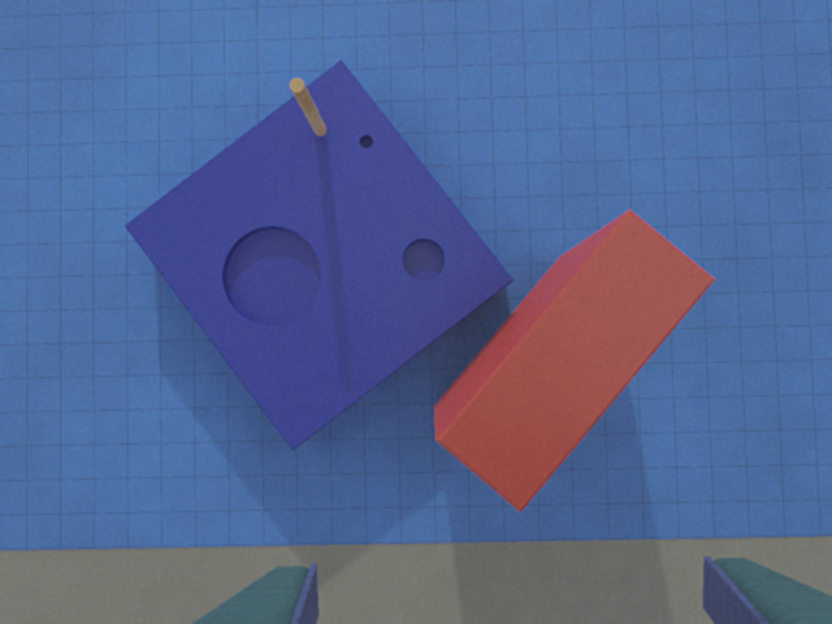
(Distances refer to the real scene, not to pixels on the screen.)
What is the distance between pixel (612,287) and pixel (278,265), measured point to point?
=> approximately 12.1 cm
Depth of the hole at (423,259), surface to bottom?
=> approximately 0.5 cm
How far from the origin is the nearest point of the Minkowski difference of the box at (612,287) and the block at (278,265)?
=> approximately 0.8 cm
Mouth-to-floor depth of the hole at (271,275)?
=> approximately 0.5 cm
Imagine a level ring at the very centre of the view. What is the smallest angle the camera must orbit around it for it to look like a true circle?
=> approximately 3°
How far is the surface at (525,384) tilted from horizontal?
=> approximately 0°
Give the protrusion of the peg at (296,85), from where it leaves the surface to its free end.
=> approximately 4.0 cm
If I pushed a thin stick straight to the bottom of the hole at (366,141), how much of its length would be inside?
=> approximately 0.5 cm
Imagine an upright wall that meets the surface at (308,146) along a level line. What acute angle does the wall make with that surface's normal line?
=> approximately 0°
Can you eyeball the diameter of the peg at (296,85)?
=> approximately 0.4 cm
